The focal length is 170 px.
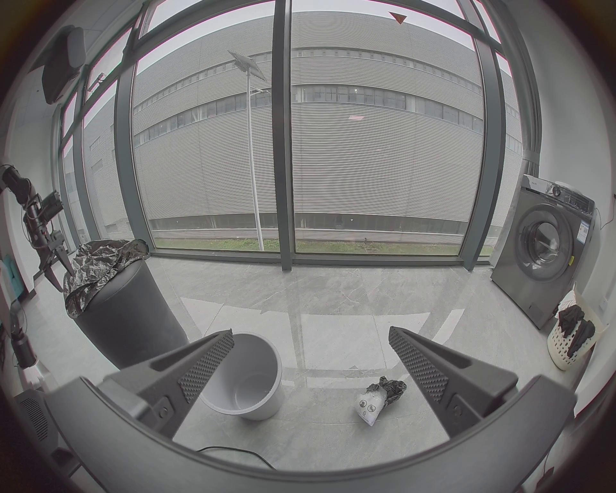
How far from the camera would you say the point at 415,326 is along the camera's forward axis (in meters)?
0.61

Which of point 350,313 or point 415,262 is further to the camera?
point 415,262

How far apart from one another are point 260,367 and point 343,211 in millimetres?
913

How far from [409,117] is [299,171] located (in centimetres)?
75.2

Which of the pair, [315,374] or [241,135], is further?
[241,135]

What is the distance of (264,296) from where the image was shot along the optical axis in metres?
0.85

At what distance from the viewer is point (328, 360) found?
1.719 feet

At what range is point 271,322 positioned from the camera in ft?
2.26

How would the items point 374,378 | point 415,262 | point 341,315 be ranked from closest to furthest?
1. point 374,378
2. point 341,315
3. point 415,262

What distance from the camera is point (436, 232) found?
102.6 centimetres

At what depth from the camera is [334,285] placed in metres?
0.92

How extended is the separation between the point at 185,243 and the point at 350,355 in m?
1.43

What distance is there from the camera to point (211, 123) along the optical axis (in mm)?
800

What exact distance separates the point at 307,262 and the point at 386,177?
2.401 ft

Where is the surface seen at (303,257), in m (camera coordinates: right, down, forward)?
(-0.032, 0.066, 1.100)

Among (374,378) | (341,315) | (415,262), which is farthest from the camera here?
(415,262)

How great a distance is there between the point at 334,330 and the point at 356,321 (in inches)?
4.34

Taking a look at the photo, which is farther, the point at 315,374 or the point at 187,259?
the point at 187,259

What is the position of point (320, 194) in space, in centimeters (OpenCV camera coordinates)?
(7.9, -32.0, 97.9)

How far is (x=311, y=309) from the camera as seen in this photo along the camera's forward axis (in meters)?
0.76

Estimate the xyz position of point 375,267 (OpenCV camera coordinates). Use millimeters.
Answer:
(450, 135, 1062)

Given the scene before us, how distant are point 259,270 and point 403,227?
3.324ft

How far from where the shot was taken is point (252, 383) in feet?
1.52
